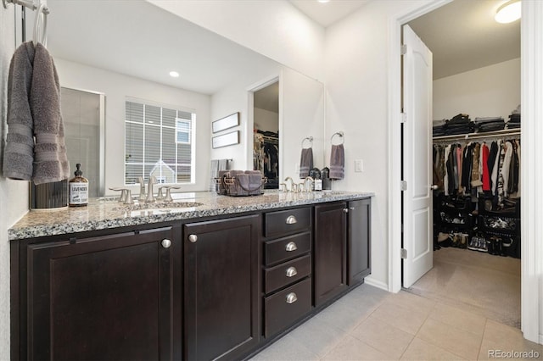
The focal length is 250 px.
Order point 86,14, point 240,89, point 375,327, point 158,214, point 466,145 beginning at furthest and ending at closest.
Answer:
1. point 466,145
2. point 240,89
3. point 375,327
4. point 86,14
5. point 158,214

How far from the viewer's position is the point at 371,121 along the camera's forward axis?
239cm

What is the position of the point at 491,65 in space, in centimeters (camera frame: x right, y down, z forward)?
(343, -179, 384)

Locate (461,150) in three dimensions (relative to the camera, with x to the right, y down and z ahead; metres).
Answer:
(2.96, -0.47, 3.82)

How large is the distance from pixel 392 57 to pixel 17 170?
2617 mm

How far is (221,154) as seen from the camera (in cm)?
194

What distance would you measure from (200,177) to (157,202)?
39 centimetres

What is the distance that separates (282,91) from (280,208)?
1.37 meters

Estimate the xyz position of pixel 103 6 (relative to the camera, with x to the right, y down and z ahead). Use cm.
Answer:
(-96, -100, 142)

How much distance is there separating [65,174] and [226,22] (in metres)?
1.64

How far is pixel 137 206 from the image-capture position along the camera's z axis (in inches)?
52.7

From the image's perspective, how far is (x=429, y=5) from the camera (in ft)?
6.72

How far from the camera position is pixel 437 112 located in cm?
439

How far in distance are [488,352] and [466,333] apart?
0.60 feet

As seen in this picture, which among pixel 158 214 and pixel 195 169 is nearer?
pixel 158 214

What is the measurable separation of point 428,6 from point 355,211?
5.97ft

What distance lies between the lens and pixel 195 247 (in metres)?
1.13

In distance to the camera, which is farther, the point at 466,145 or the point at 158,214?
the point at 466,145

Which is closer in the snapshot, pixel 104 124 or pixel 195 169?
pixel 104 124

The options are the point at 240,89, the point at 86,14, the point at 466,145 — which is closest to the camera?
the point at 86,14

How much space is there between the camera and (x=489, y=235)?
345cm

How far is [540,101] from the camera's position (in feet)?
4.99

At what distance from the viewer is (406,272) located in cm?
229
